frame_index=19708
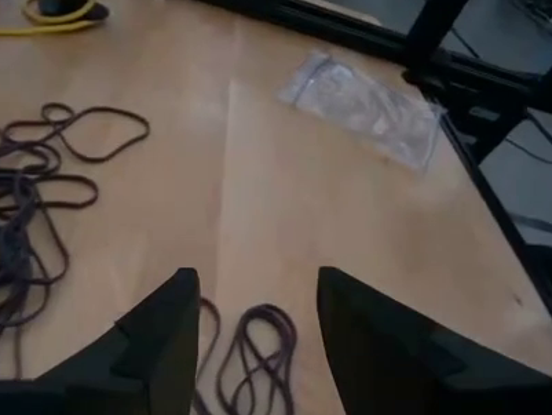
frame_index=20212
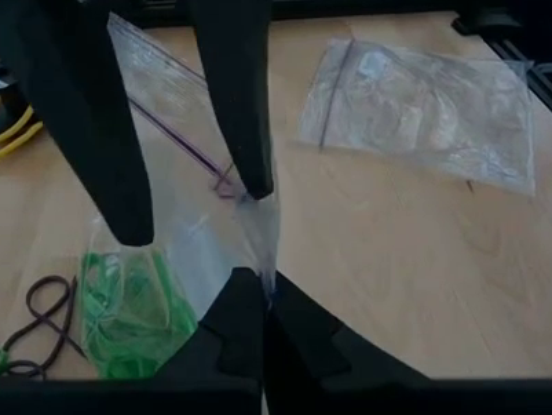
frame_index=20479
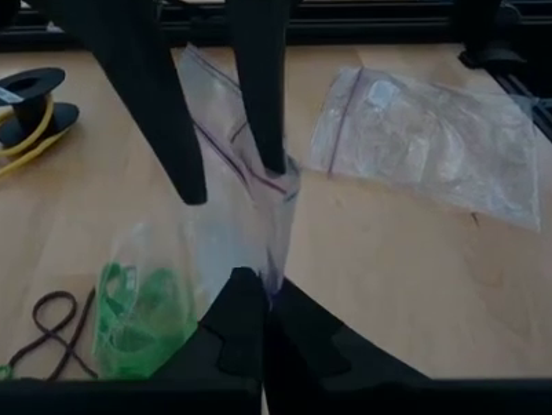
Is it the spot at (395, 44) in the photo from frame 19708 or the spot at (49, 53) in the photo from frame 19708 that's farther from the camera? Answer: the spot at (395, 44) in the photo from frame 19708
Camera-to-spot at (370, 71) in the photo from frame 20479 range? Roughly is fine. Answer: 44 centimeters
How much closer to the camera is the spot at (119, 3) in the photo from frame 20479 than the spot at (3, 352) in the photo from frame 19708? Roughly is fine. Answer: 8 centimeters
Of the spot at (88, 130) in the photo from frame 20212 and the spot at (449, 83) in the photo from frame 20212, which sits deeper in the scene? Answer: the spot at (449, 83) in the photo from frame 20212
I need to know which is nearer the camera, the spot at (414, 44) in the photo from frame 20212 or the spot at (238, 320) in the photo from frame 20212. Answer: the spot at (238, 320) in the photo from frame 20212
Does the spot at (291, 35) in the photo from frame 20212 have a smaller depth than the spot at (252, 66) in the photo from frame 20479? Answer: no
